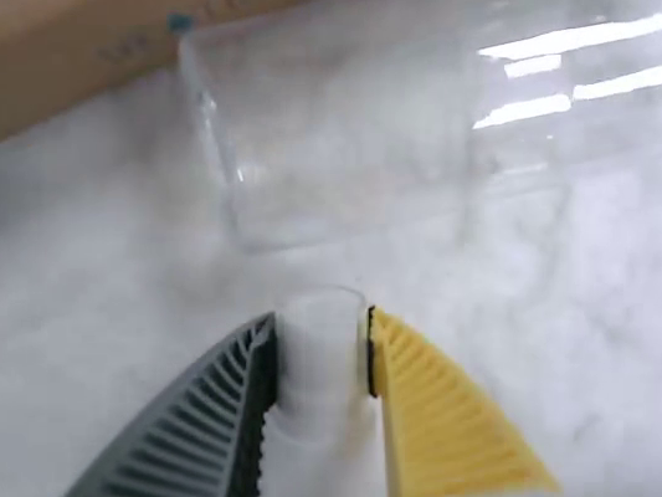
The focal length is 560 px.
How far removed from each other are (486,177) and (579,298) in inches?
1.63

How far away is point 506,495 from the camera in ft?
0.266

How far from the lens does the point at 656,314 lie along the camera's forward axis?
0.488ft

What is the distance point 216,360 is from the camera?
0.112 m

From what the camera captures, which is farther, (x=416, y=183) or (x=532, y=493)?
(x=416, y=183)

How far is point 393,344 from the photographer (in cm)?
12.1

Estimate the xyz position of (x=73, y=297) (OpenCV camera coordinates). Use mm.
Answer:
(-62, 12, 138)

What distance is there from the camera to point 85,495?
0.083 m

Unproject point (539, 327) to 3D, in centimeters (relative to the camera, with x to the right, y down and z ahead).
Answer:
(5.5, 2.1, 14.7)

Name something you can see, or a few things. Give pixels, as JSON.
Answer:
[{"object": "clear bottle", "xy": [444, 108]}]

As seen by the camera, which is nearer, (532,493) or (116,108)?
(532,493)

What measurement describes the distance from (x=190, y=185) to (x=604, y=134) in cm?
10.4

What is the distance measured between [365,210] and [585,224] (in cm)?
5.8

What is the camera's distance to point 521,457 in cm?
8.8

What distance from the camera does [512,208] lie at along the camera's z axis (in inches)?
5.68

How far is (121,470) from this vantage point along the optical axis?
0.088 m

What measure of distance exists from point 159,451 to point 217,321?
0.053 metres
